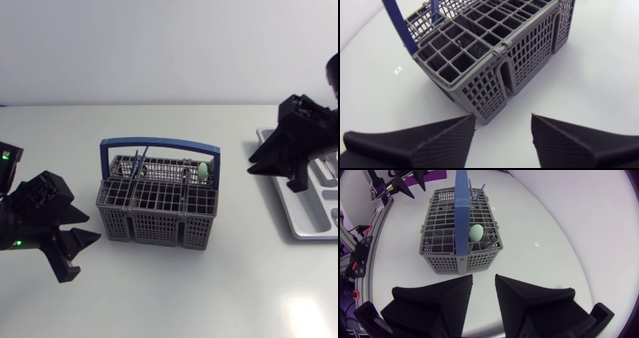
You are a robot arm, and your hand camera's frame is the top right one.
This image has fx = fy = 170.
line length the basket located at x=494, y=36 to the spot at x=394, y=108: 24 centimeters
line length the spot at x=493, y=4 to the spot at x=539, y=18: 6 centimeters
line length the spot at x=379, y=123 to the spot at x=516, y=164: 26 centimeters
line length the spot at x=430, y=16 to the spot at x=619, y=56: 31 centimeters
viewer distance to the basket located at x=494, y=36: 15 centimeters
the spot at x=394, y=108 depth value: 28 centimeters
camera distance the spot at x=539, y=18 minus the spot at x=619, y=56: -8 centimeters
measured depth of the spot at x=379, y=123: 27 centimeters
